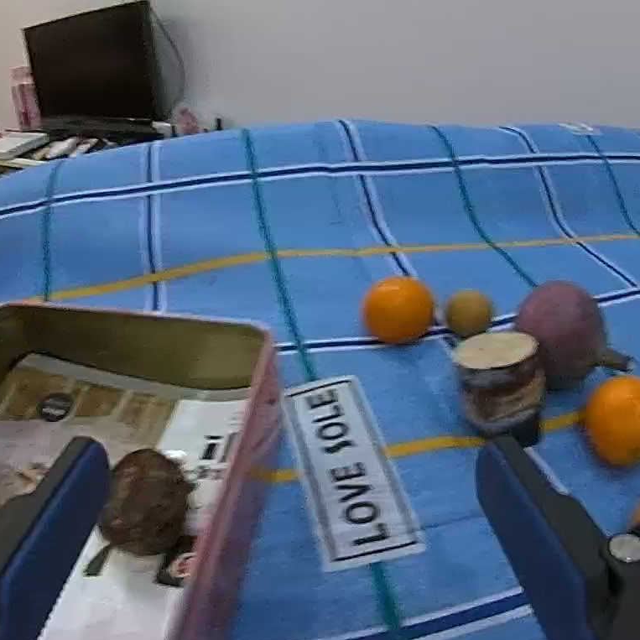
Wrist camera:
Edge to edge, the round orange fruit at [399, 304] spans 3.9 centimeters.
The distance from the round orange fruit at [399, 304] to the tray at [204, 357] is 10.2 centimeters.
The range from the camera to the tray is 22.7 centimeters.
